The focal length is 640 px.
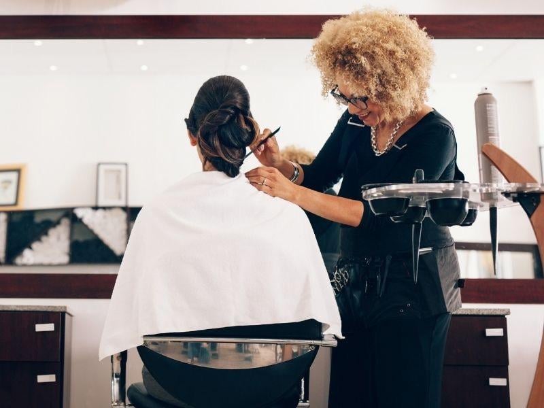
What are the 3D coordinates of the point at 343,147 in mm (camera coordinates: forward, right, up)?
(1998, 221, 176)

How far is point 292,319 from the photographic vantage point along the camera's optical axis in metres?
1.51

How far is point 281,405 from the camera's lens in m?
1.58

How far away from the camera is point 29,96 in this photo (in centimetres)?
302

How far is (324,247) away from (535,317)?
3.59 feet

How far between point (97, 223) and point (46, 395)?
2.55 feet

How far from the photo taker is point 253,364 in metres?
1.47

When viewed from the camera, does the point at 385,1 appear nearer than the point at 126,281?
No

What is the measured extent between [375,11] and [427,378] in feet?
3.31

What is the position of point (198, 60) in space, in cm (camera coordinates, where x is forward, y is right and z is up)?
(306, -35, 68)

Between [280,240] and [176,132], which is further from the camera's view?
[176,132]

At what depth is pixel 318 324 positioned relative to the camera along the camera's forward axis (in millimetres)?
1571

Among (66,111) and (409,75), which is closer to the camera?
(409,75)

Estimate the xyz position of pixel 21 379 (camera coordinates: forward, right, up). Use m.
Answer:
(2.58, -1.00, -0.70)

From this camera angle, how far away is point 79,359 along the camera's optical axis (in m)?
2.87

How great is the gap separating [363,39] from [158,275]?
2.67 ft

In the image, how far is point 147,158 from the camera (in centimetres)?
299

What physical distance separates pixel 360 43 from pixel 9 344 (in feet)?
6.01

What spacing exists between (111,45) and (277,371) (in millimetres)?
2088

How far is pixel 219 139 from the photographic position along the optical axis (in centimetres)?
169

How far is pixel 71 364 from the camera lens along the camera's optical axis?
2.86m
